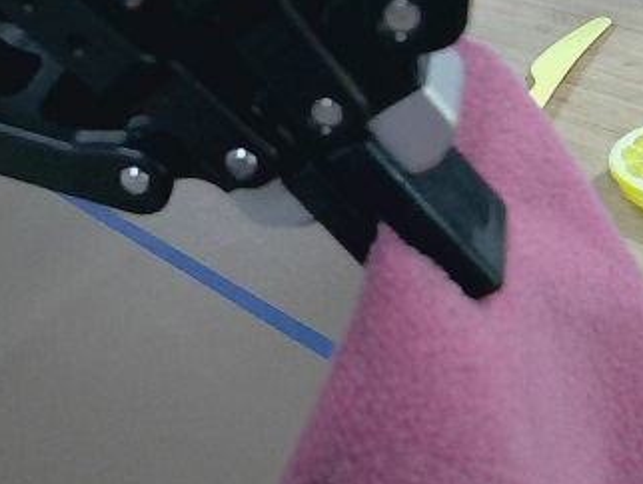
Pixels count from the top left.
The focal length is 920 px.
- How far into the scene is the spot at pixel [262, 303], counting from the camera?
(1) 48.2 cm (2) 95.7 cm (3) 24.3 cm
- (1) 48.2 cm
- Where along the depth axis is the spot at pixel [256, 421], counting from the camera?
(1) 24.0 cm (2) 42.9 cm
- (2) 42.9 cm
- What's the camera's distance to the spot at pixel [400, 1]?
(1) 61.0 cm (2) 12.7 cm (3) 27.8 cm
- (2) 12.7 cm
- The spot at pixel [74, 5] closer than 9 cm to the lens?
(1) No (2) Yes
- (1) No
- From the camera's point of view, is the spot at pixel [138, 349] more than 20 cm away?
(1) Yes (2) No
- (1) Yes
